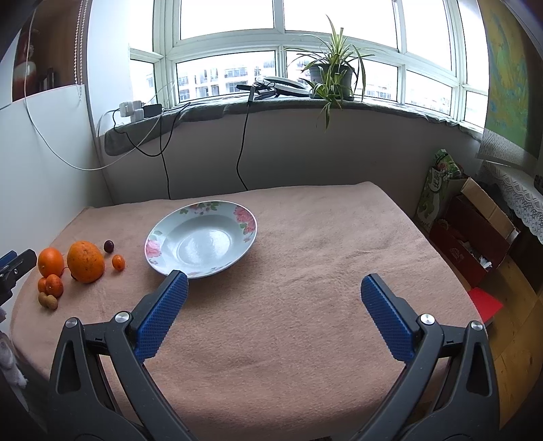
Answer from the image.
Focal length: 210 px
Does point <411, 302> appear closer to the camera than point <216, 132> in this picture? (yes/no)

Yes

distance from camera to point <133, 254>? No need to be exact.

It's roughly 0.30m from the lens.

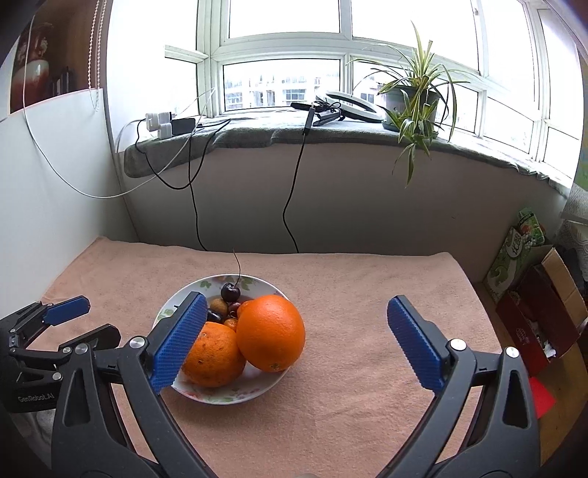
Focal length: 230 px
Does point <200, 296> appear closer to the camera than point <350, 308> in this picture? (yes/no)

Yes

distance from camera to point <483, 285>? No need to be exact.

It's roughly 0.59m from the lens.

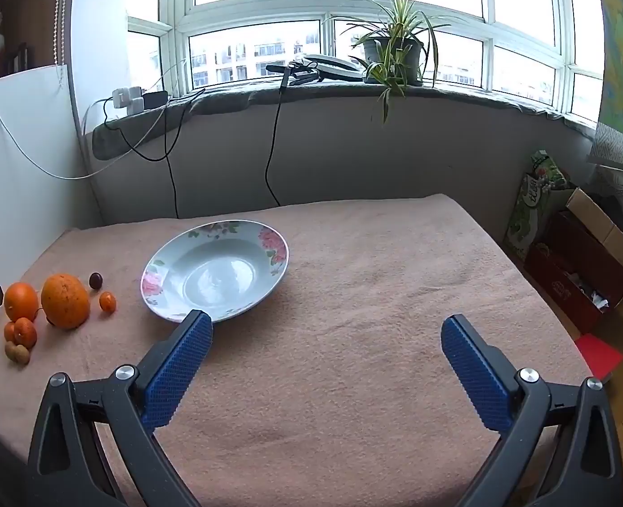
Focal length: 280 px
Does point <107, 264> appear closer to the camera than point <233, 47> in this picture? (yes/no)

Yes

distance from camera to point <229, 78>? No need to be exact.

It's roughly 1.11m from the lens.

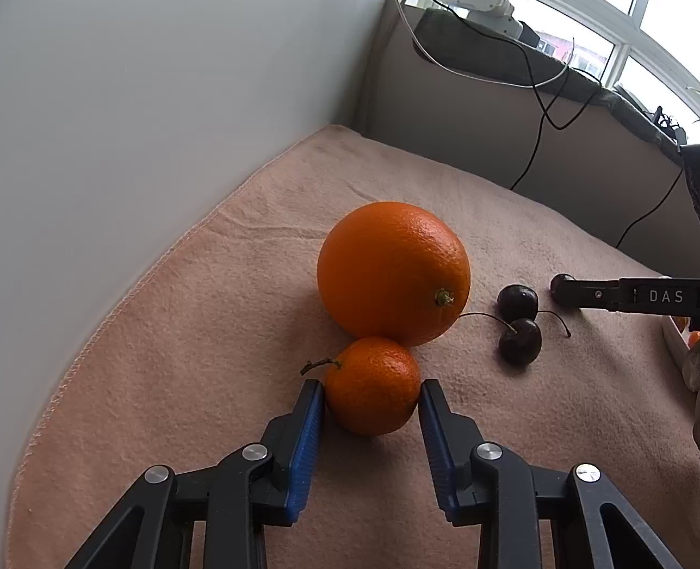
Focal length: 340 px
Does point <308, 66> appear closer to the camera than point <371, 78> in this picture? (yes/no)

Yes

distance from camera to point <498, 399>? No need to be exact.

It's roughly 0.14m from the lens.

